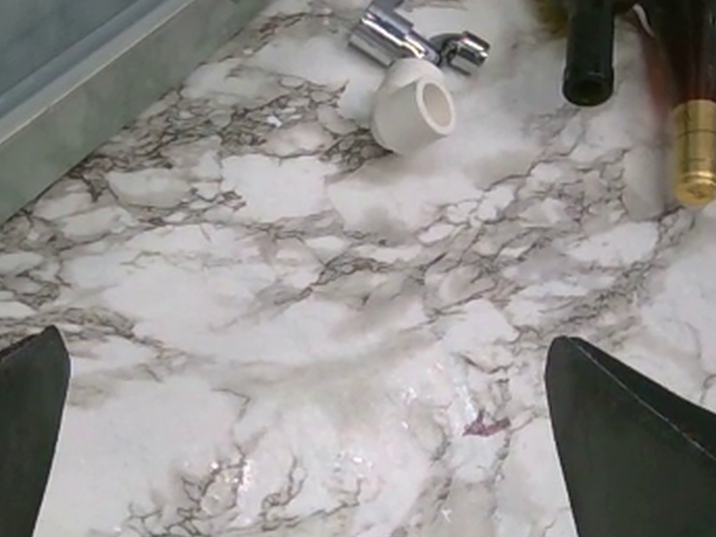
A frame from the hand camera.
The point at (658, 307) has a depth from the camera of 19.5 inches.
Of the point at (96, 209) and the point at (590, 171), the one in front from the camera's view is the point at (96, 209).
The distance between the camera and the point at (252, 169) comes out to 17.0 inches.
